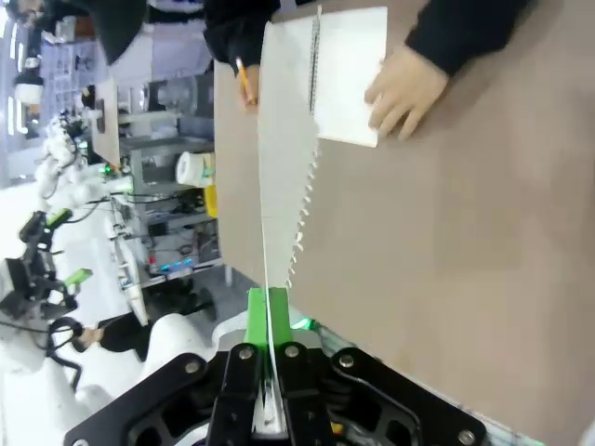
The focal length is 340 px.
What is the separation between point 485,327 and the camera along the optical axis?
0.394m

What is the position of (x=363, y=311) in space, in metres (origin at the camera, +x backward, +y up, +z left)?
(-0.563, -0.140, -0.114)

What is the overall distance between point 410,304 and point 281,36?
20.40 inches

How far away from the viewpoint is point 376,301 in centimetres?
53.7

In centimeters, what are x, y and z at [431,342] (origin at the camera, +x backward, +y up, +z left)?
(-46.6, -17.0, -20.3)

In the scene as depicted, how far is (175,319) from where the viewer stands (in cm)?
79.5

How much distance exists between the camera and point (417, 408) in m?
0.078

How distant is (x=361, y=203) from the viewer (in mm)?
518

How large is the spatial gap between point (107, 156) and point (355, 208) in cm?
217.4

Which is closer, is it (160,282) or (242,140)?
(242,140)

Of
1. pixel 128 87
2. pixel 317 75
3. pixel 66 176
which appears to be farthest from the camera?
pixel 128 87

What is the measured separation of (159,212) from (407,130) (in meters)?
2.278

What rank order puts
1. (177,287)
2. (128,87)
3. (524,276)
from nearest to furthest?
(524,276) → (177,287) → (128,87)

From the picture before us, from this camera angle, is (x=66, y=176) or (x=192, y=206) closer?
(x=66, y=176)

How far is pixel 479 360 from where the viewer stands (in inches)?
16.01

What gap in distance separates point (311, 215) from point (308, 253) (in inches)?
3.02

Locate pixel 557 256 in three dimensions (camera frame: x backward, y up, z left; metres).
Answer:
(-0.306, -0.030, -0.297)

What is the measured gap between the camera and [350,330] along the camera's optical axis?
23.57 inches

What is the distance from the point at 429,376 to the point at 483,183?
313 mm

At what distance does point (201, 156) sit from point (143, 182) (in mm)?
450

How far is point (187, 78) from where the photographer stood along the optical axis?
73.79 inches

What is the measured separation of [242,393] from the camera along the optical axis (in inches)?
3.33

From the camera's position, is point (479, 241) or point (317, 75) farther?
point (317, 75)
